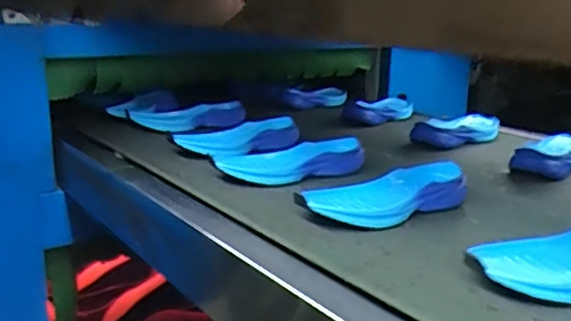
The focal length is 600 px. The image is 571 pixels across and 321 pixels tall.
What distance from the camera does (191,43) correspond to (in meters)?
1.058

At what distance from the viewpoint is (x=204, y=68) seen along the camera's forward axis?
1.122 meters

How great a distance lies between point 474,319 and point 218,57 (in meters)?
0.778

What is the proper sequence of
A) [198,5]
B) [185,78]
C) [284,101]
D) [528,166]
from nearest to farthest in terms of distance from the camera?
[528,166] < [198,5] < [185,78] < [284,101]

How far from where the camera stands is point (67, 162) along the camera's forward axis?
0.865 m

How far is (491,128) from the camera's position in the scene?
1092 millimetres

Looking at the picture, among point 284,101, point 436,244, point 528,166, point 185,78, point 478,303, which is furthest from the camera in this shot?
point 284,101

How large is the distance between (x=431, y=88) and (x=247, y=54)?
0.470 m

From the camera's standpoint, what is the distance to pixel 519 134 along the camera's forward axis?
3.671 ft

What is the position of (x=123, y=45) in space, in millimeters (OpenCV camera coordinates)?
(-264, -188, 974)

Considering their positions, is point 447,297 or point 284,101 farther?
point 284,101

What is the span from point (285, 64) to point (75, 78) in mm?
443

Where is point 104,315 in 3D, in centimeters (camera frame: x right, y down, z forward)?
(-34.6, 29.6, 114.8)

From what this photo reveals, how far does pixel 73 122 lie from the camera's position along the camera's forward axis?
2.852 ft

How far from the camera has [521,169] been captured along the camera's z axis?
0.864 metres

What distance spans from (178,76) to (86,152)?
28.1 cm

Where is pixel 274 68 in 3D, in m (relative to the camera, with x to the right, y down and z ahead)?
(-0.022, -0.188, 1.223)

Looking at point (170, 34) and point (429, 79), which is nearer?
point (170, 34)

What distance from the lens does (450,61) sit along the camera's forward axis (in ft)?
4.599

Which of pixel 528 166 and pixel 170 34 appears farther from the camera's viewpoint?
pixel 170 34

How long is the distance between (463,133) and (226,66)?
460 millimetres

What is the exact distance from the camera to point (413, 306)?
491 mm

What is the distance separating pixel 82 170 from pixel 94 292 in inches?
17.81
